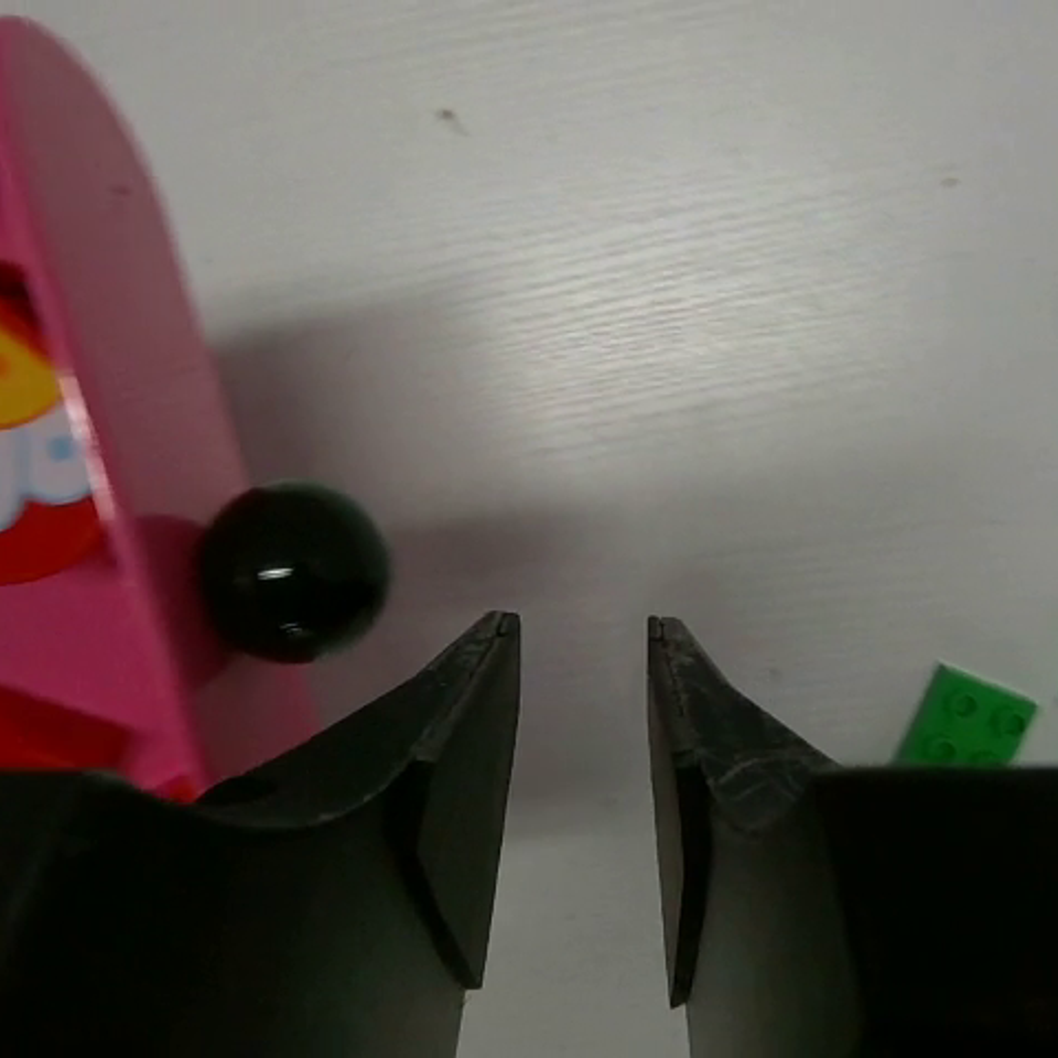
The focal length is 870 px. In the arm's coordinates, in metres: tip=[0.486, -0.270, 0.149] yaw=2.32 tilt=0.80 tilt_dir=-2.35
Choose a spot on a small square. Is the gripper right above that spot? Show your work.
Small square: pixel (973, 721)
Going straight down, the gripper lands at: (619, 557)
Offset right in the picture ≈ 0.111 m
Offset up in the picture ≈ -0.050 m
Picture right, in the arm's axes = (cos(yaw), sin(yaw)) = (cos(2.32), sin(2.32)) = (-0.681, 0.732)
Picture up, in the arm's axes = (-sin(yaw), cos(yaw)) = (-0.732, -0.681)
Move = offset right × picture right + offset up × picture up = 0.111 × (-0.681, 0.732) + (-0.050) × (-0.732, -0.681) = (-0.039, 0.115) m
New position = tip + move = (0.486, -0.270) + (-0.039, 0.115) = (0.447, -0.155) m
Distance to move = √((-0.039)² + 0.115²) = 0.121 m
Lined up (within 0.02 m)? 0.121 ≥ 0.02, so no
